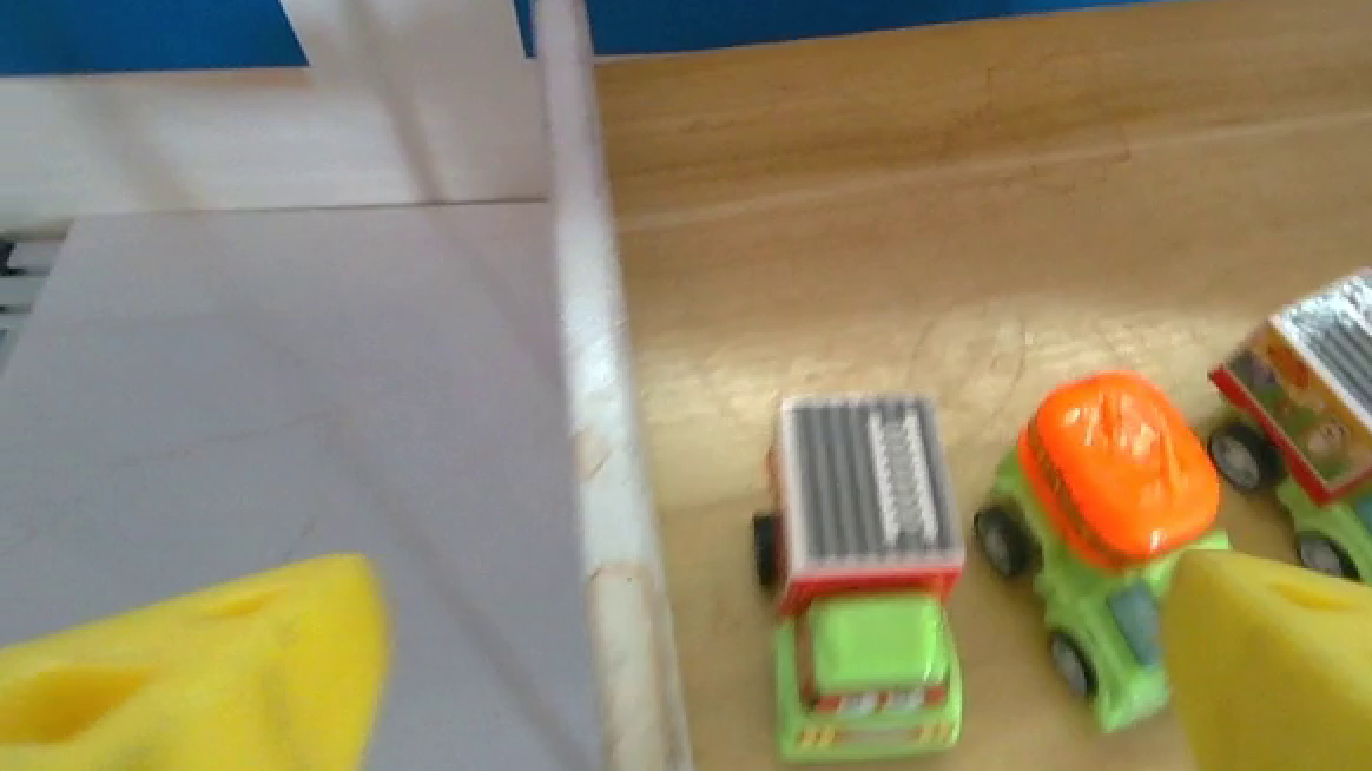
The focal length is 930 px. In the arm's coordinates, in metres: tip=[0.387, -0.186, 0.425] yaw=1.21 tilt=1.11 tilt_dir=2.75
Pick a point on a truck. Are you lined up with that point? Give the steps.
Truck: pixel (861, 538)
Going straight down, the gripper lands at: (744, 745)
Error right in the picture ≈ 0.017 m
Error up in the picture ≈ 0.021 m
Picture right, in the arm's axes = (cos(yaw), sin(yaw)) = (cos(1.21), sin(1.21)) = (0.353, 0.936)
Picture up, in the arm's axes = (-sin(yaw), cos(yaw)) = (-0.936, 0.353)
Move = error right · picture right + error up · picture up = 0.017 · (0.353, 0.936) + 0.021 · (-0.936, 0.353) = (-0.014, 0.023) m
New position = tip + move = (0.387, -0.186) + (-0.014, 0.023) = (0.373, -0.163) m
Distance to move = √((-0.014)² + 0.023²) = 0.027 m
Lined up (within 0.02 m)? 0.027 ≥ 0.02, so no
